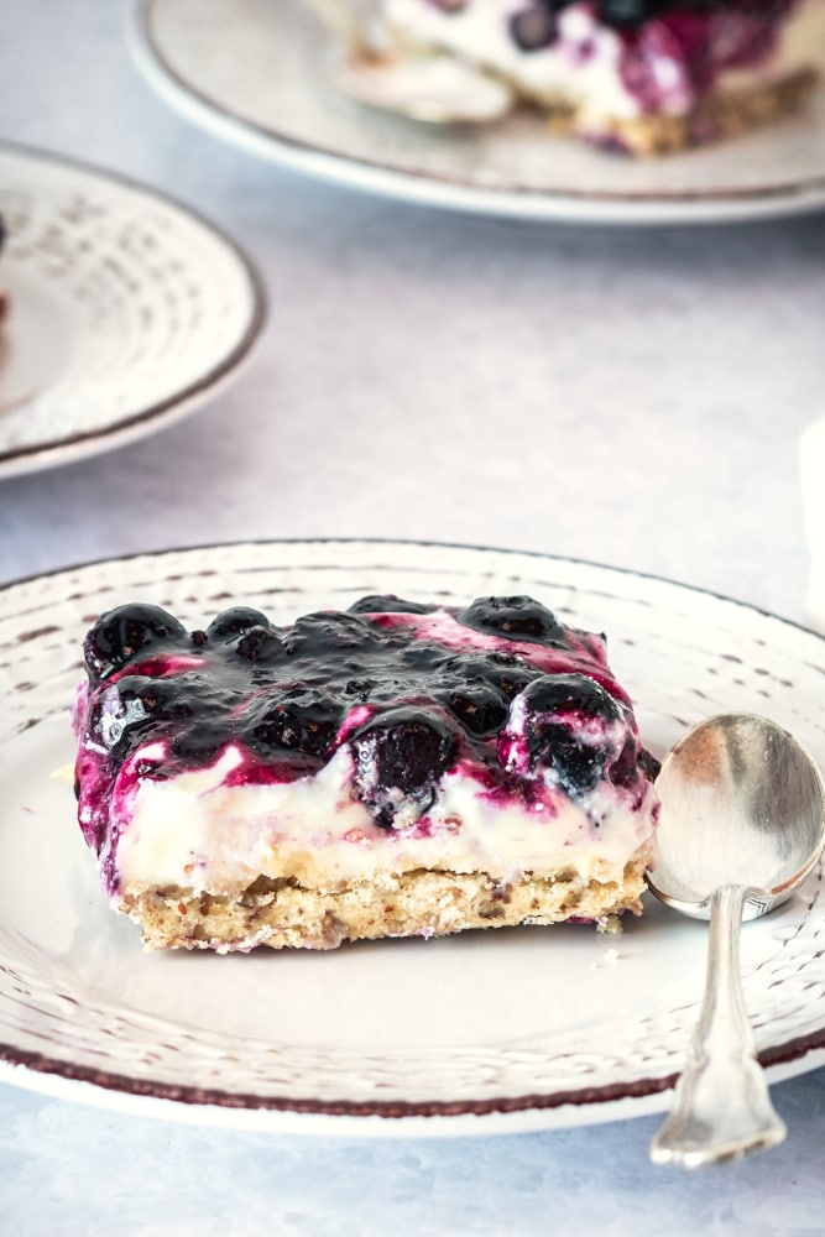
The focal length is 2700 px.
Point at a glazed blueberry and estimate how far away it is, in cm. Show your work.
Location: (401, 760)
Endpoints: (370, 810), (428, 714)
Size in the image = √((428 − 370)² + (810 − 714)²) = 112 px
Actual size ≈ 1.8 cm
Depth = focal length × actual size ÷ size in the image = 2700 × 1.8 ÷ 112 = 43.4 cm
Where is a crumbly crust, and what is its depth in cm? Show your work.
Location: (379, 908)
Endpoints: (119, 908), (642, 890)
Size in the image = √((642 − 119)² + (908 − 890)²) = 523 px
Actual size ≈ 8.4 cm
Depth = focal length × actual size ÷ size in the image = 2700 × 8.4 ÷ 523 = 43.4 cm
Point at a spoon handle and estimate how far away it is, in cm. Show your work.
Location: (720, 1063)
Endpoints: (713, 1162), (732, 885)
Size in the image = √((732 − 713)² + (1162 − 885)²) = 278 px
Actual size ≈ 3.9 cm
Depth = focal length × actual size ÷ size in the image = 2700 × 3.9 ÷ 278 = 37.9 cm
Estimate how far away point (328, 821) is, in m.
0.43
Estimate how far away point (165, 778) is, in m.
0.42
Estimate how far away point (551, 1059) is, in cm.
39.8
